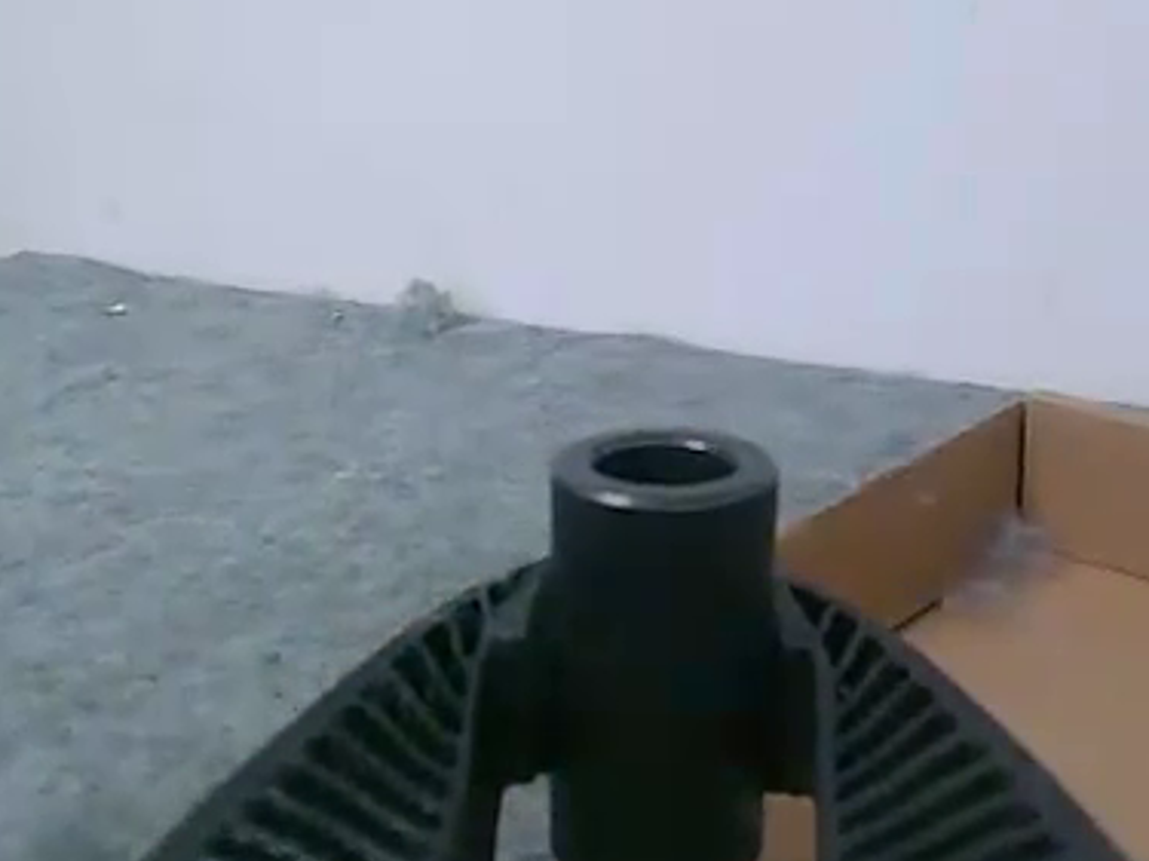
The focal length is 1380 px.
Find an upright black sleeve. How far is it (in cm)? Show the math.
Position in the image: (660, 559)
Opposite edges: (534, 666), (782, 666)
Size in the image = 782 − 534 = 248 px
True size ≈ 2.1 cm
Depth = focal length × true size / size in the image = 1380 × 2.1 / 248 = 11.7 cm
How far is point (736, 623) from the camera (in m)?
0.11
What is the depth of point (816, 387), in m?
0.50
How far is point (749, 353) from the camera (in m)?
0.54
